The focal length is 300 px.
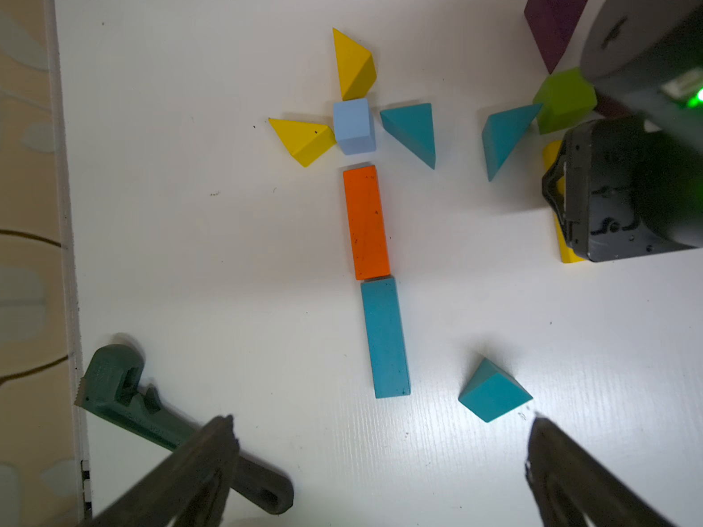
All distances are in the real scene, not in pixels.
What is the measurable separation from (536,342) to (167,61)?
42.9 cm

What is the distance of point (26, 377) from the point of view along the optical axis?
0.356m

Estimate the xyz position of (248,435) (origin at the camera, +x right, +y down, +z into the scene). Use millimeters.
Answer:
(-92, 148, 284)

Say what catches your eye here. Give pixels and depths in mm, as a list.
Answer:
- teal bar (384, 338): 243 mm
- orange bar (366, 221): 252 mm

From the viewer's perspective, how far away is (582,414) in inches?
8.52

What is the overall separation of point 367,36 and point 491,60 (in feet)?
0.371

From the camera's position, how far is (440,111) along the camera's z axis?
254mm

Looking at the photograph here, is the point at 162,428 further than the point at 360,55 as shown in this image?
Yes

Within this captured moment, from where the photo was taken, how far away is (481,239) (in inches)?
9.49

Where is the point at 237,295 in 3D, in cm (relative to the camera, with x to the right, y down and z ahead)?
(-10.6, 2.9, 29.4)

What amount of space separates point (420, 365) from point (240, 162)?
9.56 inches

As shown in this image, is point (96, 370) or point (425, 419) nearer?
point (425, 419)

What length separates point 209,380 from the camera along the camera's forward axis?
0.296 metres

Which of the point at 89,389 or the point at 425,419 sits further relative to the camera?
the point at 89,389

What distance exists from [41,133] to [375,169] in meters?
0.422

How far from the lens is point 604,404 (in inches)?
8.39

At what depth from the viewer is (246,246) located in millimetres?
294

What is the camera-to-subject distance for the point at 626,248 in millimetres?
141
